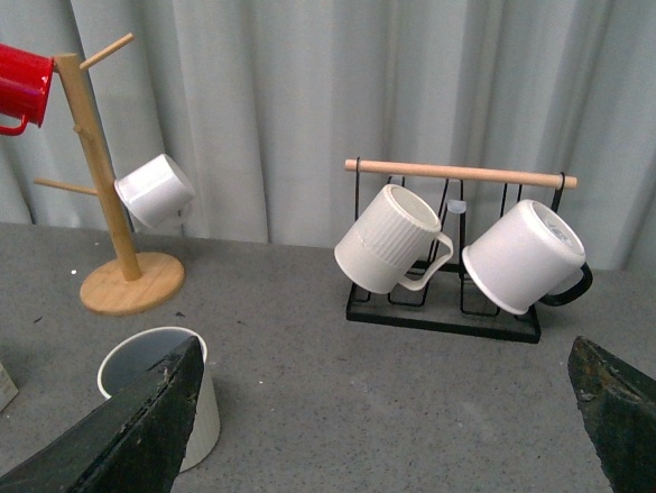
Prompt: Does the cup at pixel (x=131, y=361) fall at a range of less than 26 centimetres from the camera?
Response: no

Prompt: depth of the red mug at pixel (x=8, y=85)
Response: 42 centimetres

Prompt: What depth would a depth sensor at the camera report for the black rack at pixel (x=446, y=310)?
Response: 55 centimetres

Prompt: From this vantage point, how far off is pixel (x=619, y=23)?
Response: 51 centimetres

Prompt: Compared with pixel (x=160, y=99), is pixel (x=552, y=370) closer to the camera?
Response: yes

